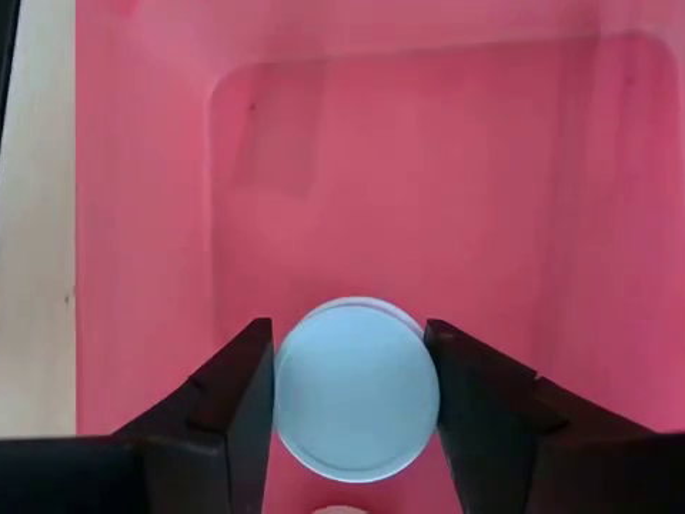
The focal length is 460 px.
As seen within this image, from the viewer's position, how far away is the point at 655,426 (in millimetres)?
157

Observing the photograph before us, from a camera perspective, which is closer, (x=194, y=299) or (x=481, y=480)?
(x=481, y=480)

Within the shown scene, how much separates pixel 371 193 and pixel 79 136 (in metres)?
0.096

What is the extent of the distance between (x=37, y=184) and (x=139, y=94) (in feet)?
0.277

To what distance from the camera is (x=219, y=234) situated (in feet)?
0.559

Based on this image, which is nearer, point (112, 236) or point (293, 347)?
point (293, 347)

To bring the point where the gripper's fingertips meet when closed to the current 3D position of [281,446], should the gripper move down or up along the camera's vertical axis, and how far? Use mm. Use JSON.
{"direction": "down", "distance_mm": 50}

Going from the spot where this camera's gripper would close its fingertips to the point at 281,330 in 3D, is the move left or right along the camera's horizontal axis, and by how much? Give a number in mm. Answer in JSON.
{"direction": "left", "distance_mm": 26}

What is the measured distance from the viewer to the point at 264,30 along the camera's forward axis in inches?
6.28

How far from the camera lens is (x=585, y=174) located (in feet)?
0.537

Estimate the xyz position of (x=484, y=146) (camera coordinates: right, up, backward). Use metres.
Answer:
(0.050, 0.039, -0.167)

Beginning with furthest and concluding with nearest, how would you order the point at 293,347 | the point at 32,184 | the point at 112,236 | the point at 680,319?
the point at 32,184 > the point at 680,319 > the point at 112,236 > the point at 293,347

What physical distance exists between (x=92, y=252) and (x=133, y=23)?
6.4cm

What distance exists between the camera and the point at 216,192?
0.562 feet

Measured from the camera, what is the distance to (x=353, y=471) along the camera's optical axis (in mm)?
89

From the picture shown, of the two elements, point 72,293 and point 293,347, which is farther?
point 72,293

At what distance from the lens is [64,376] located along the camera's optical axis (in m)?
0.174

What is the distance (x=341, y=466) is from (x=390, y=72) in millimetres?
136

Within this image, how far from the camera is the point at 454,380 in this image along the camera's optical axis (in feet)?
0.283

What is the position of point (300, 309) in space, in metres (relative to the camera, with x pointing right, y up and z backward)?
(-0.016, -0.019, -0.168)

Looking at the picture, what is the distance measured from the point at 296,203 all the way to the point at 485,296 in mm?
75

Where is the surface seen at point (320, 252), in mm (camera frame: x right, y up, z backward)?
(-8, 2, -168)

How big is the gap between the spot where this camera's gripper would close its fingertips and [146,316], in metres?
0.068

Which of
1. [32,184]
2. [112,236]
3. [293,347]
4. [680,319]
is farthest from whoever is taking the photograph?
[32,184]

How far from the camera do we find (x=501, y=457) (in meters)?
0.071

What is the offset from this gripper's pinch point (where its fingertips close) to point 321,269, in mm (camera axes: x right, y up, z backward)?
(-11, 14, -58)

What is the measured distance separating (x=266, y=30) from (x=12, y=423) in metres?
0.181
